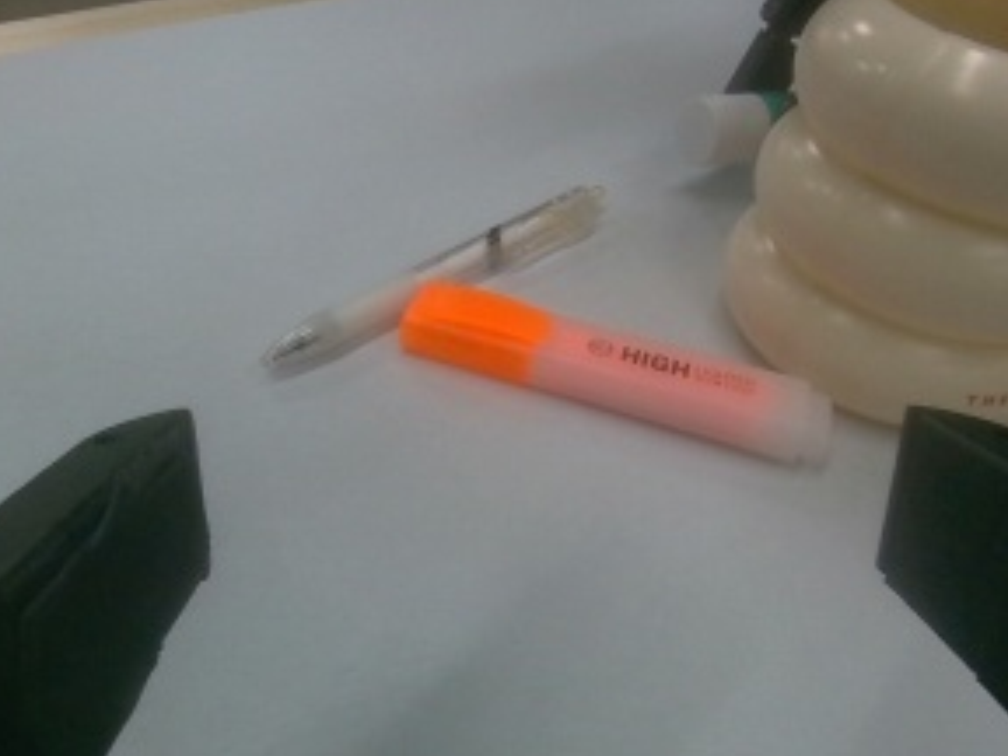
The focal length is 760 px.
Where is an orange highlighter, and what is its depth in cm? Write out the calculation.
Location: (750, 407)
Endpoints: (408, 309), (828, 431)
Size in pixels = sqrt((828 - 408)^2 + (431 - 309)^2) = 437 px
Actual size ≈ 12.0 cm
Depth = focal length * actual size / size in pixels = 760 * 12.0 / 437 = 20.9 cm
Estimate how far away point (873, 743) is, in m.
0.156
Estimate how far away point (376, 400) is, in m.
0.213
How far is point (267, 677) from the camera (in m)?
0.156
